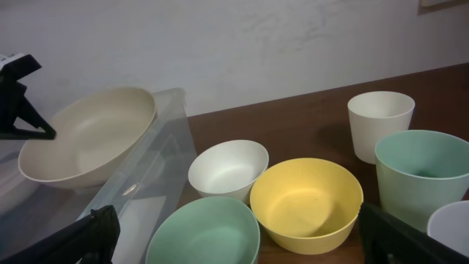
Would the gripper be moving away from the container seen at 379,109 if it shifted to the right?
No
Horizontally in the frame, is the hand to the right or left of the green bowl seen at 207,235?
right
Say the robot moves its gripper 11 centimetres forward in the direction it's pointing. Would the fingertips end up short of where they'd be level with the container seen at 379,109?
Yes
